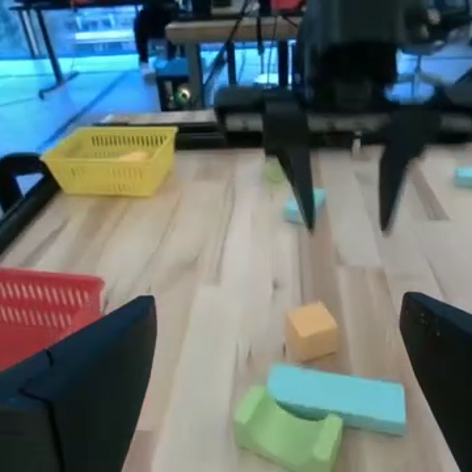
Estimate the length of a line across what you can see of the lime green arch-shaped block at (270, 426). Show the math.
Physical span ≈ 6.3 cm
Endpoints: (235, 412), (336, 452)
Span in the image = √((336 − 235)² + (452 − 412)²) = 109 px
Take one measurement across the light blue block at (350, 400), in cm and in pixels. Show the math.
Physical span ≈ 9.0 cm
Endpoints: (268, 385), (406, 410)
Span in the image = √((406 − 268)² + (410 − 385)²) = 140 px
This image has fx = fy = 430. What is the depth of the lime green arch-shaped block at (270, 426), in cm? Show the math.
Distance from the camera = focal length × physical span ÷ span in the image = 430 × 6.3 ÷ 109 = 24.9 cm
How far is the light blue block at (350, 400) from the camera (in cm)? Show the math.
Distance from the camera = focal length × physical span ÷ span in the image = 430 × 9.0 ÷ 140 = 27.6 cm
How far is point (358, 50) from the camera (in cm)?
25.6
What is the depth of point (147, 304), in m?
0.099
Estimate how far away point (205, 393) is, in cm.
30.5
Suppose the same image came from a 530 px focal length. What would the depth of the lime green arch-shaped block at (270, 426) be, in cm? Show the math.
Distance from the camera = focal length × physical span ÷ span in the image = 530 × 6.3 ÷ 109 = 30.6 cm
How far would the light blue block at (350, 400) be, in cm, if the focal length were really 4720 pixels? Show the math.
Distance from the camera = focal length × physical span ÷ span in the image = 4720 × 9.0 ÷ 140 = 303.4 cm
